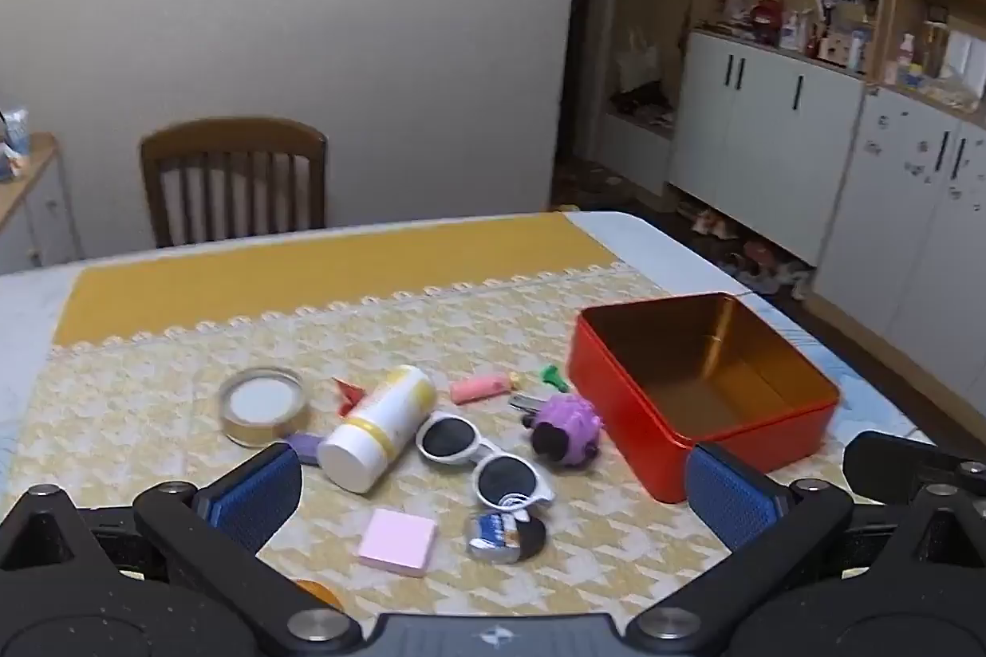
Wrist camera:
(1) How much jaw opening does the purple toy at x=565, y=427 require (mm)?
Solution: 51 mm
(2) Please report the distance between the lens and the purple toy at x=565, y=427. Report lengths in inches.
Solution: 16.8 in
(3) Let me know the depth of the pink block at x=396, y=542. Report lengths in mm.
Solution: 357 mm
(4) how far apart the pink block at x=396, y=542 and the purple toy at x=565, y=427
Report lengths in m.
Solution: 0.147 m
